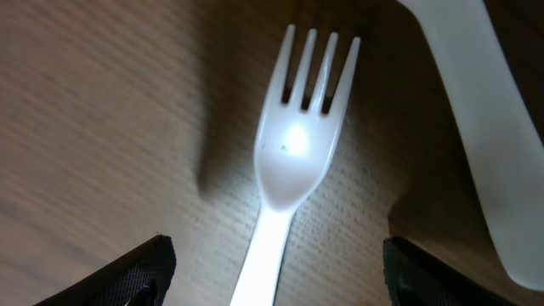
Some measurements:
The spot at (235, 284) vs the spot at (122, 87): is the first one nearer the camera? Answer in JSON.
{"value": false}
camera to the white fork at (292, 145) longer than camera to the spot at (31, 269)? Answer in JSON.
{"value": false}
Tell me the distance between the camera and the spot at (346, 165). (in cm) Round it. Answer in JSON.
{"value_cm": 9}
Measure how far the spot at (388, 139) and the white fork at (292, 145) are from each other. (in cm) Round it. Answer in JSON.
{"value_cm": 3}
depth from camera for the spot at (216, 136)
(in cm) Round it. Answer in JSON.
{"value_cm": 10}
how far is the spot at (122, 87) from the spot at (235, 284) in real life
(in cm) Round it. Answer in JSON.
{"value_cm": 10}
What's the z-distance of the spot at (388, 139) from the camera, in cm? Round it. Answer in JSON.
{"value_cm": 9}
